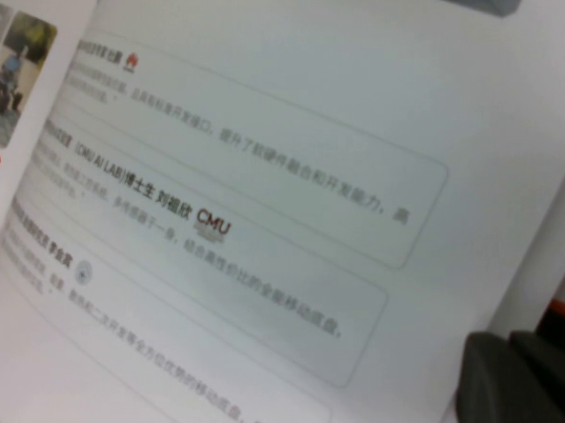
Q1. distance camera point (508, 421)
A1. 8 centimeters

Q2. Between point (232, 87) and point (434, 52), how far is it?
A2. 5 centimeters

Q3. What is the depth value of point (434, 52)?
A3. 14 centimeters

